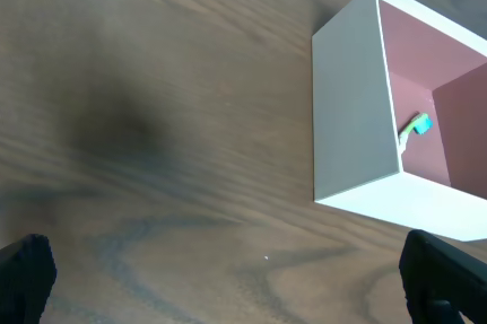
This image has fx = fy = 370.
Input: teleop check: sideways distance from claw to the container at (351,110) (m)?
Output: 0.114 to the right
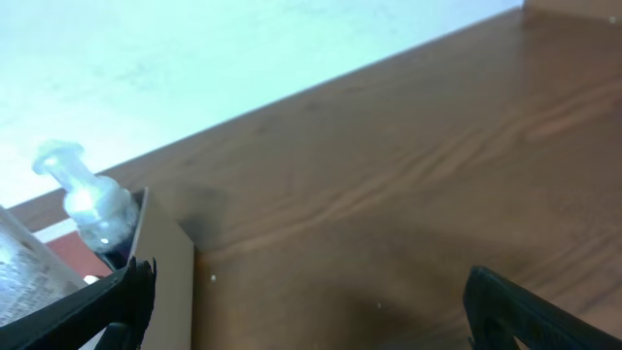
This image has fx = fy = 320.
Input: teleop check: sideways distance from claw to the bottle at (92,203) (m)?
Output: 0.166 to the left
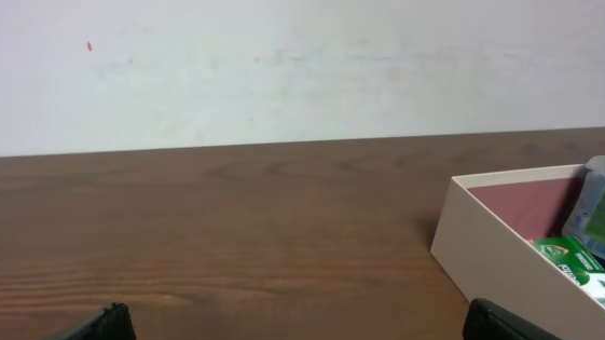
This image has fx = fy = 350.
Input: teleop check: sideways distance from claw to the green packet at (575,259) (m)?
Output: 0.254 to the right
